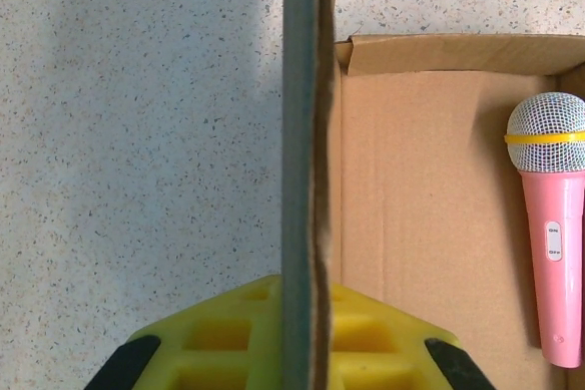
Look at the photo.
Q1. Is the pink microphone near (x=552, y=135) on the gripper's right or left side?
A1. right

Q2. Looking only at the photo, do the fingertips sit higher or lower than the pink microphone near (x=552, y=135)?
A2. lower

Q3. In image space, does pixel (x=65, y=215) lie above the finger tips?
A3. yes

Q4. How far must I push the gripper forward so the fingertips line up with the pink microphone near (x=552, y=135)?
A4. 152 millimetres

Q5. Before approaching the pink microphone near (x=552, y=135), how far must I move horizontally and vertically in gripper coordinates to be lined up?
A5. 160 millimetres right, 26 millimetres down

